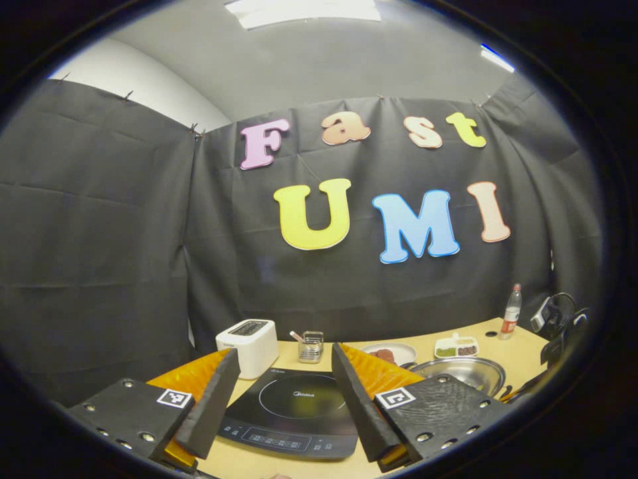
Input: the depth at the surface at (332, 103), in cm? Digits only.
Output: 109.7
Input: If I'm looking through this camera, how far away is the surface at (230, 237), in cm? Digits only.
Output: 100.1
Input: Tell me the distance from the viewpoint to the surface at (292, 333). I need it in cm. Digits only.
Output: 65.2
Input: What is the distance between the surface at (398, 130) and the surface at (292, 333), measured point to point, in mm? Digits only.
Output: 1219
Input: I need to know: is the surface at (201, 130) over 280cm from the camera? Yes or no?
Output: No
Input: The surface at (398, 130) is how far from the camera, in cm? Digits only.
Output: 98.0
